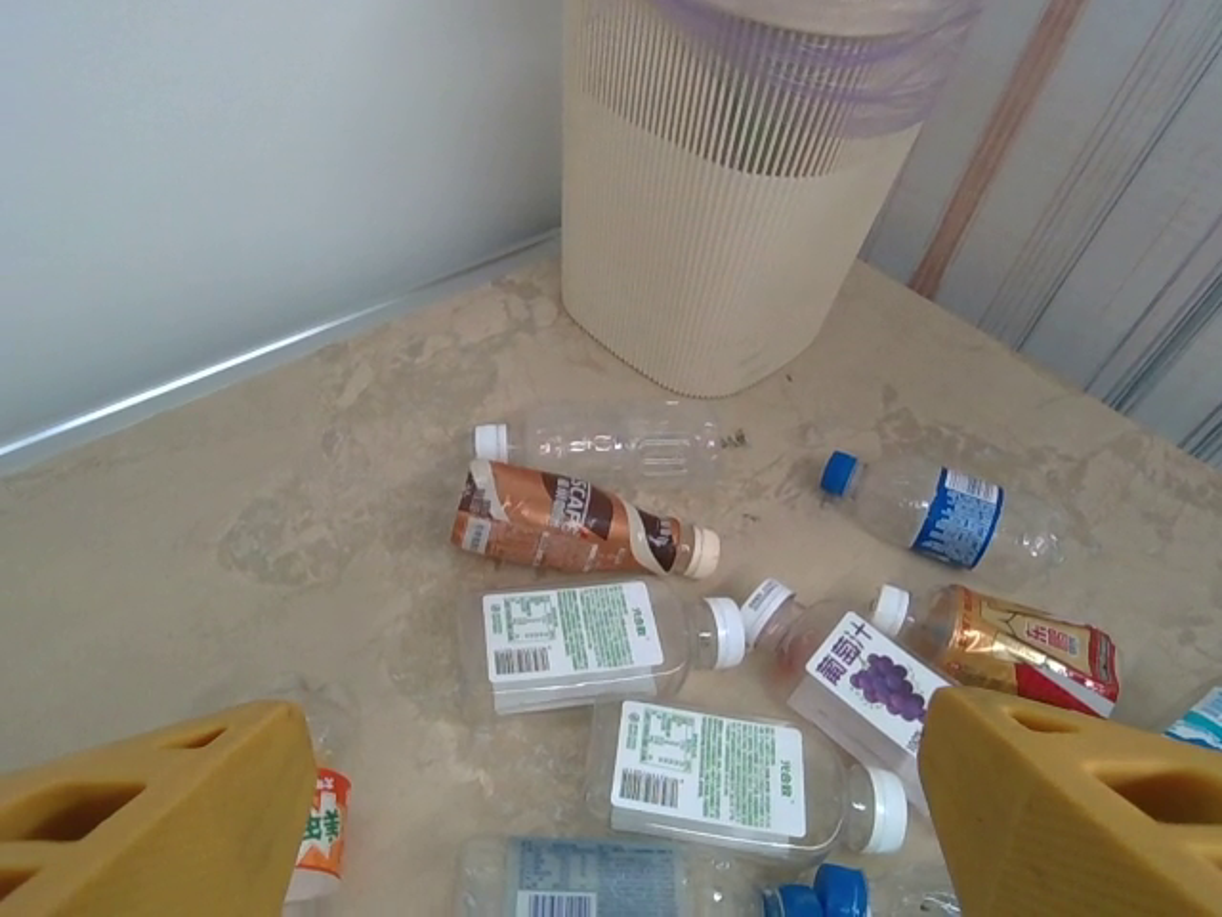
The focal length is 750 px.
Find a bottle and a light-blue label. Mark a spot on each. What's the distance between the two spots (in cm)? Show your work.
Bottle: pixel (548, 648), depth ≈ 39.4 cm
Light-blue label: pixel (965, 507), depth ≈ 48.5 cm
Offset across the image ≈ 27.4 cm
Depth offset = 48.5 − 39.4 = 9.1 cm
Distance = √(offset across the image² + depth offset²) = √(27.4² + 9.1²) = 28.9 cm
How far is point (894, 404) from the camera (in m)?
0.627
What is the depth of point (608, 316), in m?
0.606
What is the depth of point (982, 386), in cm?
65.8
